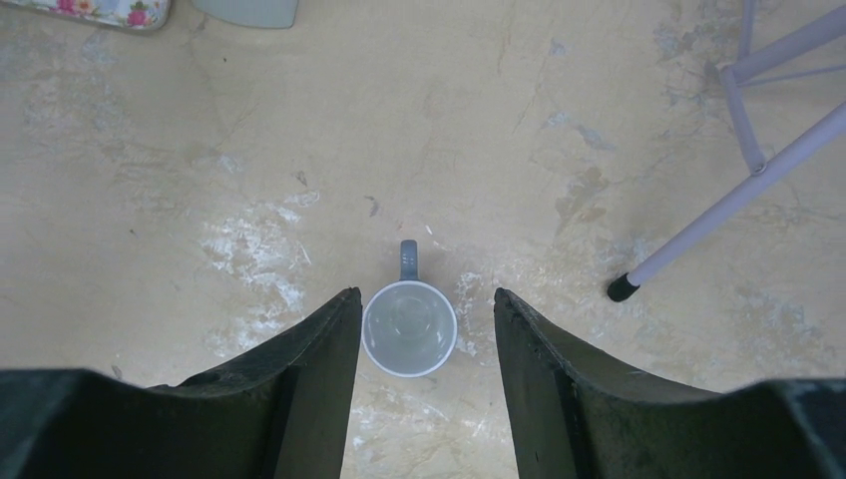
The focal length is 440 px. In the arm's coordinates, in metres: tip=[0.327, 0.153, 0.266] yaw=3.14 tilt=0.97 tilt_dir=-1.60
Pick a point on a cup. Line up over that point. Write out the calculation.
Cup: pixel (409, 328)
Where the gripper would land: (419, 318)
Gap right in the picture ≈ -0.008 m
Gap up in the picture ≈ -0.007 m
Picture right, in the arm's axes = (cos(yaw), sin(yaw)) = (cos(3.14), sin(3.14)) = (-1.000, 0.002)
Picture up, in the arm's axes = (-sin(yaw), cos(yaw)) = (-0.002, -1.000)
Move = gap right × picture right + gap up × picture up = -0.008 × (-1.000, 0.002) + (-0.007) × (-0.002, -1.000) = (0.008, 0.007) m
Target = tip + move = (0.327, 0.153) + (0.008, 0.007) = (0.335, 0.160) m
Distance to move = √(0.008² + 0.007²) = 0.011 m
Lined up before moving (within 0.02 m)? 0.011 < 0.02, so yes
